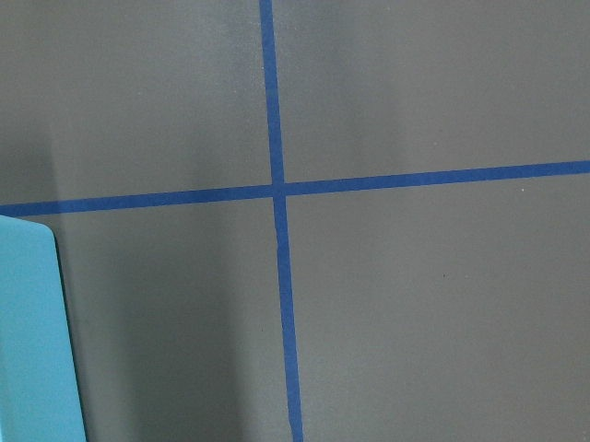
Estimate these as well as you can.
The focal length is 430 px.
**Question:** Compute the depth of the spot at 296,406 in camera coordinates. (Unit: mm)
**Answer:** Along the camera's viewing axis, the spot at 296,406 is 333 mm out.

**Question:** Let me know the depth of the spot at 563,157. (Unit: mm)
**Answer:** The camera sees the spot at 563,157 at a depth of 338 mm.

**Question:** What's the z-distance of the spot at 158,58 from the camera? (Unit: mm)
**Answer:** The range from the camera to the spot at 158,58 is 333 mm.

**Question:** the depth at the spot at 209,86? (Unit: mm)
**Answer:** The image puts the spot at 209,86 at a depth of 334 mm.

